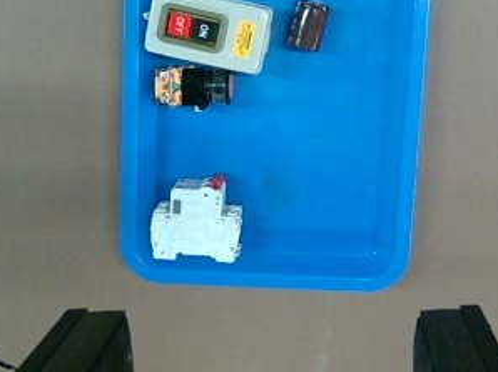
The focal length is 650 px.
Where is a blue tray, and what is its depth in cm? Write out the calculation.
Position in the image: (315, 140)
Opposite edges: (122, 94), (419, 109)
Size in the image = sqrt((419 - 122)^2 + (109 - 94)^2) = 297 px
Real size: about 26.2 cm
Depth = focal length * real size / size in the image = 650 * 26.2 / 297 = 57.3 cm
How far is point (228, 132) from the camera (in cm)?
60.2
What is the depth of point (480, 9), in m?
0.59
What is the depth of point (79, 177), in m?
0.61
